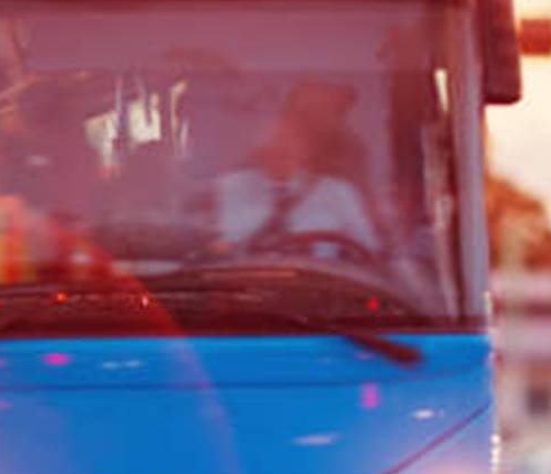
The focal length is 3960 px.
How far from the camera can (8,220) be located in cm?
1427

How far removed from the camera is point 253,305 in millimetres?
14374

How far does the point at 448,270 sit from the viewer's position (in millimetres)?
14656

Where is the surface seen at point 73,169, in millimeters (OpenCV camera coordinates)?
(-732, -243, 14359)

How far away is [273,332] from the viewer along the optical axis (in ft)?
47.2

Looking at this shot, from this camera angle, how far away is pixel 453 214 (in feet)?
48.1

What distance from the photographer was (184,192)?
566 inches

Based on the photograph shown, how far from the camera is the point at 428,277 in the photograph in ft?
48.0

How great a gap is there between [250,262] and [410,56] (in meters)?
1.01

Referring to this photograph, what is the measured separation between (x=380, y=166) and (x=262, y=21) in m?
0.69

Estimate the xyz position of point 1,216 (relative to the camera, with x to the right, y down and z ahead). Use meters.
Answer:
(-0.99, -0.07, 14.27)

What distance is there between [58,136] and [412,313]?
1.45 meters

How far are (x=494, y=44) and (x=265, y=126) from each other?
0.96 m

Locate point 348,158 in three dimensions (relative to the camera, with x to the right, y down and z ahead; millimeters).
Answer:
(269, -288, 14579)

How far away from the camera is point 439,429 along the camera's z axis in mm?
14452

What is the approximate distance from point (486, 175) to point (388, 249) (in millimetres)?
659

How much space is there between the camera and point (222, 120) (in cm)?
1449

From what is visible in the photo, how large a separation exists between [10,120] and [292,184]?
105 cm
